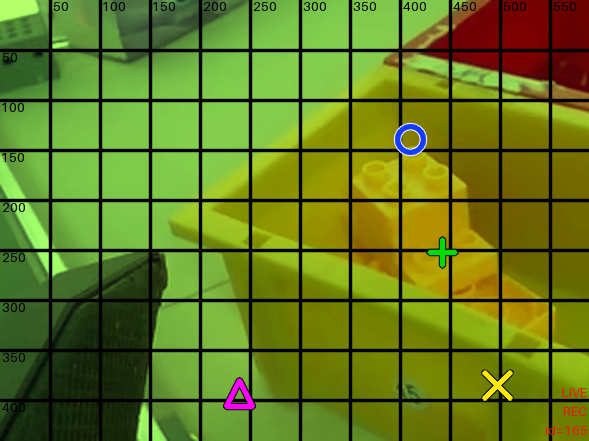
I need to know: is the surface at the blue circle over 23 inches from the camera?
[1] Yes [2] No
[2] No
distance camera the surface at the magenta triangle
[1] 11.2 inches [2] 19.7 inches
[1] 11.2 inches
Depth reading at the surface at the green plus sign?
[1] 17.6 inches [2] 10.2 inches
[2] 10.2 inches
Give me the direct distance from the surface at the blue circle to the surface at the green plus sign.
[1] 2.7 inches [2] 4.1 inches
[1] 2.7 inches
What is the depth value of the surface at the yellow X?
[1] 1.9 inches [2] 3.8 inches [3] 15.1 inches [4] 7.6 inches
[4] 7.6 inches
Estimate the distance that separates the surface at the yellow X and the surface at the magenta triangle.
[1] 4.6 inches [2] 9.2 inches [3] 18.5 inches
[1] 4.6 inches
